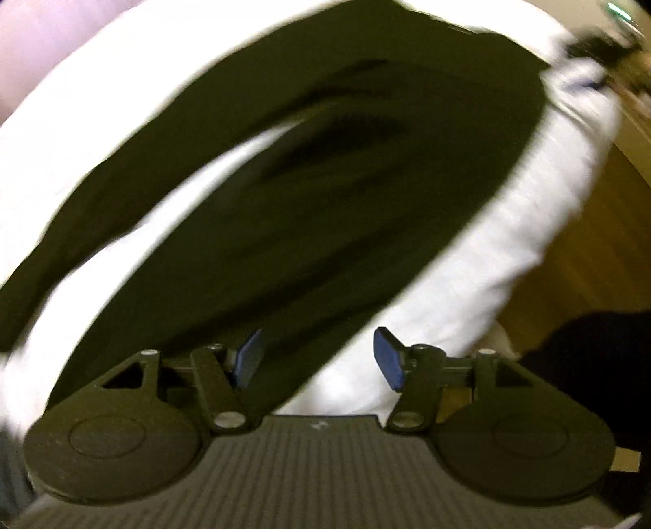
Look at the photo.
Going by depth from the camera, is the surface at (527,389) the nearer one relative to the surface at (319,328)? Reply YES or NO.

YES

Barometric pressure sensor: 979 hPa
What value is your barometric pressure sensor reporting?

My barometric pressure sensor reads 979 hPa.

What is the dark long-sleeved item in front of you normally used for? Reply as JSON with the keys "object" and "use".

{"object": "dark long-sleeved top", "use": "worn on the upper body as clothing"}

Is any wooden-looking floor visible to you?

Yes, some brown wooden-looking floor shows on the right side.

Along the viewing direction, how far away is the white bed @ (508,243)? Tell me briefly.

Measured from the camera, the white bed @ (508,243) is 22 centimetres away.

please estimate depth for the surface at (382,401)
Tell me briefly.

Seen from the camera, the surface at (382,401) lies at a depth of 22 centimetres.

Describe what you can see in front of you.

A dark long-sleeved garment is spread out on a white, bed-like surface, with its sleeve stretching to the left. My two gripper fingers with bluish tips are at the bottom of the view, and a brown floor shows on the right. The picture is somewhat blurry, and there is a pinkish area in the top left corner.

